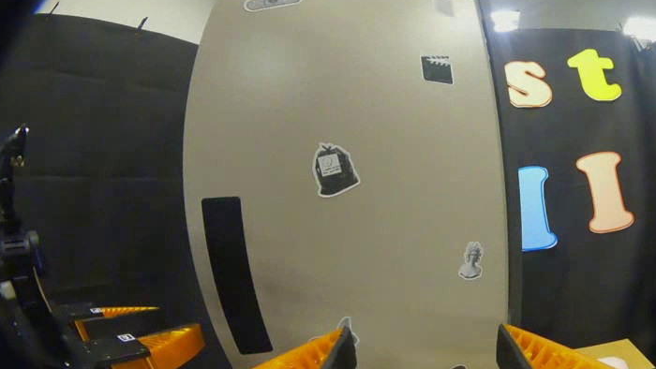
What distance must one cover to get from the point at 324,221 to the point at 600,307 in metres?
1.016

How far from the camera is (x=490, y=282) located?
0.997ft

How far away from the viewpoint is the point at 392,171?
27.4cm

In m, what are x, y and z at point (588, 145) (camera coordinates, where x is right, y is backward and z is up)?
(0.881, -0.742, 0.172)

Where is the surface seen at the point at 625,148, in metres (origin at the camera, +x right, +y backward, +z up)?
(1.010, -0.656, 0.168)

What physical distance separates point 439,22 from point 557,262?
89.1 cm

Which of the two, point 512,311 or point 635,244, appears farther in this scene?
point 635,244

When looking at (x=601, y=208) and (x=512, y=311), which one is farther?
(x=601, y=208)

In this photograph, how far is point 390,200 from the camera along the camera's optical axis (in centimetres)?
27.1

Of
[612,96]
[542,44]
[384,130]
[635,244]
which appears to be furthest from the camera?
[542,44]

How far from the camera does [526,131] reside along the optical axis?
2.849 ft

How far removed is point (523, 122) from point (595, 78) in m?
0.427

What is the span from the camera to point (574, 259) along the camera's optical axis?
69.2 cm

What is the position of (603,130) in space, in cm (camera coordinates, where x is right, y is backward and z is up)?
(94.7, -71.8, 24.3)

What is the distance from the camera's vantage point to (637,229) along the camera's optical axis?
579mm

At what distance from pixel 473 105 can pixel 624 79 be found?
1.105 meters

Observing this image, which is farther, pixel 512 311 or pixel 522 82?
pixel 522 82

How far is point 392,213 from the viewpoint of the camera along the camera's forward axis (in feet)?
0.890

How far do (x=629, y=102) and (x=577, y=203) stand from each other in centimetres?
54.8

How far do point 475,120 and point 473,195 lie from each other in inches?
4.02

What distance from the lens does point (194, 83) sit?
21.5 centimetres

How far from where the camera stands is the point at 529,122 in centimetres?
87.1

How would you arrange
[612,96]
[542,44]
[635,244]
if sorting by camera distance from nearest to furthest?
[635,244], [612,96], [542,44]
